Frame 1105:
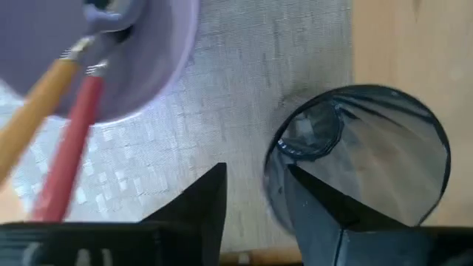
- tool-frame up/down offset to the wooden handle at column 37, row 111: 2 centimetres up
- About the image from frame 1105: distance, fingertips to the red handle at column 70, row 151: 11 centimetres
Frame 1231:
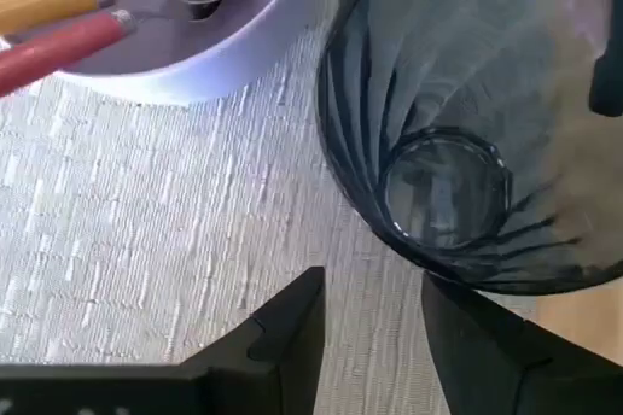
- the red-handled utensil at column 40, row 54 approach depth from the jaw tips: 4 centimetres
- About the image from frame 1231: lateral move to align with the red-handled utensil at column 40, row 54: 11 centimetres left
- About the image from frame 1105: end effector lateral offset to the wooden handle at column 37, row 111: 12 centimetres left
